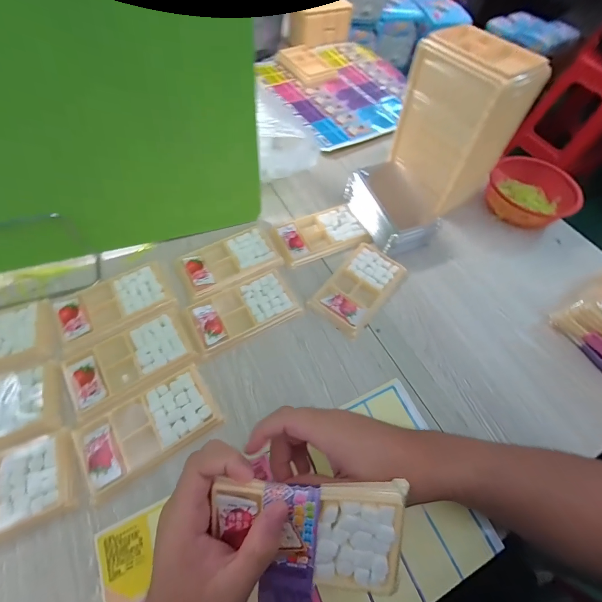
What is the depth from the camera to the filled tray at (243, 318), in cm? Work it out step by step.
Opposite edges: (190, 336), (290, 289)
True size parallel to the image plane ≈ 14.1 cm
Apparent size = √((290 - 190)² + (336 - 289)²) = 110 px
Focal length ≈ 300 px
Distance from the camera = focal length × true size / apparent size = 300 × 14.1 / 110 = 38.5 cm
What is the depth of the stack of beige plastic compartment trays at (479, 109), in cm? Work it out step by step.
Opposite edges: (535, 53), (435, 216)
True size parallel to the image plane ≈ 29.3 cm
Apparent size = √((535 - 435)² + (216 - 53)²) = 191 px
Distance from the camera = focal length × true size / apparent size = 300 × 29.3 / 191 = 46.0 cm
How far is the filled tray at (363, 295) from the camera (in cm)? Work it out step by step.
Opposite edges: (386, 255), (330, 321)
True size parallel to the image plane ≈ 12.1 cm
Apparent size = √((386 - 330)² + (321 - 255)²) = 87 px
Distance from the camera = focal length × true size / apparent size = 300 × 12.1 / 87 = 41.7 cm
